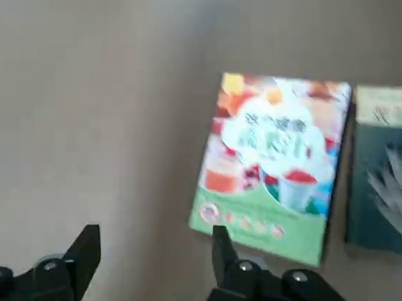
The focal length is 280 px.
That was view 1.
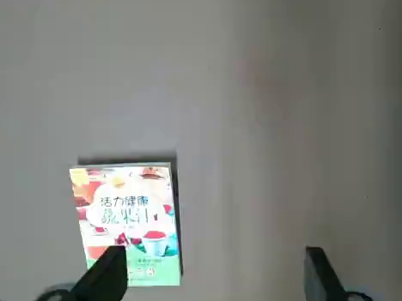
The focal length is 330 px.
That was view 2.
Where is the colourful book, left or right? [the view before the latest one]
right
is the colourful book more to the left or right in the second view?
left
